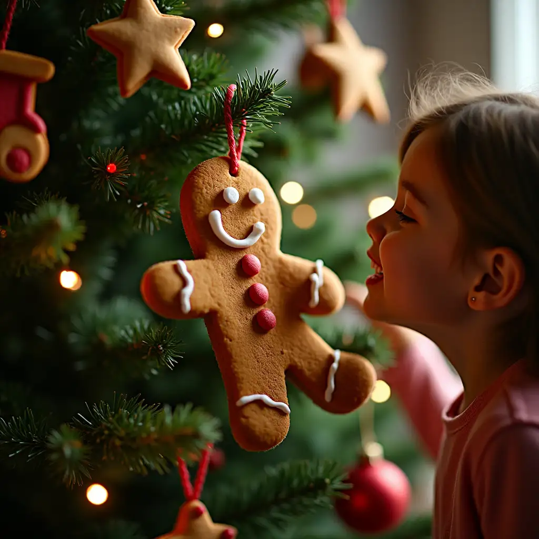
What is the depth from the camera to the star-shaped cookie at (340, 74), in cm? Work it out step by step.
Opposite edges: (343, 16), (343, 121)
Real span across the line of sight ~ 15.5 cm
Span in pixels = 121 - 16 = 105 px
Focal length ~ 590 px
Distance from the camera = focal length * real span / span in pixels = 590 * 15.5 / 105 = 87.1 cm
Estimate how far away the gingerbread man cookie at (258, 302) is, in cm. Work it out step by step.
Opposite edges: (191, 170), (350, 412)
Real span across the line of sight ~ 25.3 cm
Span in pixels = sqrt((350 - 191)**2 + (412 - 170)**2) = 290 px
Distance from the camera = focal length * real span / span in pixels = 590 * 25.3 / 290 = 51.5 cm
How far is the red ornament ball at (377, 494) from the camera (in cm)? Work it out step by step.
Opposite edges: (365, 456), (365, 533)
Real span across the line of sight ~ 10.0 cm
Span in pixels = 533 - 456 = 77 px
Distance from the camera = focal length * real span / span in pixels = 590 * 10.0 / 77 = 76.6 cm
